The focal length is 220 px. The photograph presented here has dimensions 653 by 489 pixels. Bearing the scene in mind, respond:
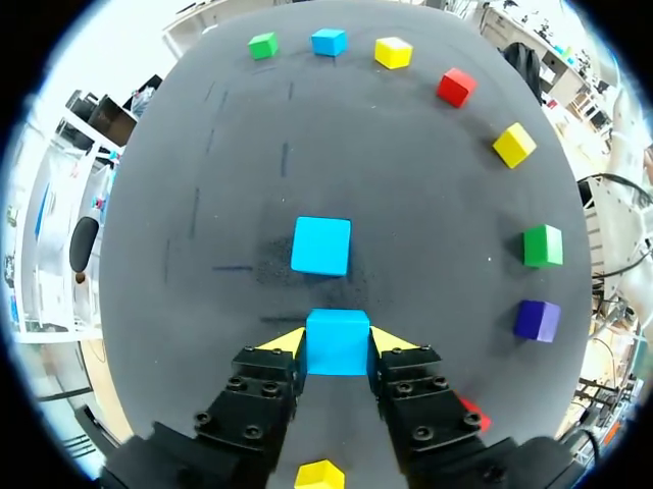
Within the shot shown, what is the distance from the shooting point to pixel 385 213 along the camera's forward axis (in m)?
0.147

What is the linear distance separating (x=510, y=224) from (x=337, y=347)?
17.1 cm

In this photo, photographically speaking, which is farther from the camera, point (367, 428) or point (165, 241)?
point (165, 241)

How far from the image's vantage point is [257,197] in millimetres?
154

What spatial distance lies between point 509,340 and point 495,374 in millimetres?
31

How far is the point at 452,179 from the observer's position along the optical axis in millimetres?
148

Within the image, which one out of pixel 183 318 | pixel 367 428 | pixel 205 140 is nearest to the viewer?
pixel 367 428

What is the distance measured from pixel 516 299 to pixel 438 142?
0.495 ft

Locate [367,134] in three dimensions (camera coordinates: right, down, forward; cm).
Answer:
(2.6, -9.4, 15.8)

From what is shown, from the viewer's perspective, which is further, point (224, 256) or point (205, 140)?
point (205, 140)

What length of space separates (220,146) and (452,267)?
22.5 centimetres

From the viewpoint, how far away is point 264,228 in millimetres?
150

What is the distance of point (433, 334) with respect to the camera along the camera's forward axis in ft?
0.430

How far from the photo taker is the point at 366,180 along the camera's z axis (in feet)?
0.497

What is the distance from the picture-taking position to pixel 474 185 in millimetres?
147

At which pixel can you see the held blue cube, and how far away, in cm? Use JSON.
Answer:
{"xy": [337, 343], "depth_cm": 9.6}

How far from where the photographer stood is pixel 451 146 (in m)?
0.154

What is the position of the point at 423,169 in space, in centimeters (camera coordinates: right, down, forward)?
(6.9, -6.3, 15.1)
